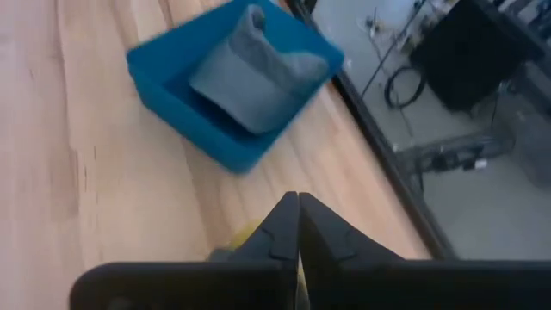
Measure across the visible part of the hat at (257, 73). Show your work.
Real span: about 14.1 cm
Edge pixels: (221, 43), (299, 108)
Span in the image = sqrt((299 - 221)^2 + (108 - 43)^2) = 102 px
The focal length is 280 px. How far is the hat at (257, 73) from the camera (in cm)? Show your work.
Depth = focal length * real span / span in the image = 280 * 14.1 / 102 = 38.7 cm
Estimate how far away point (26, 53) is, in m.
0.332
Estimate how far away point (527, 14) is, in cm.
208.8
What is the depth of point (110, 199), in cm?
28.2
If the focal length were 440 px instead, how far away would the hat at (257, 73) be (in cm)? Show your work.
Depth = focal length * real span / span in the image = 440 * 14.1 / 102 = 60.8 cm
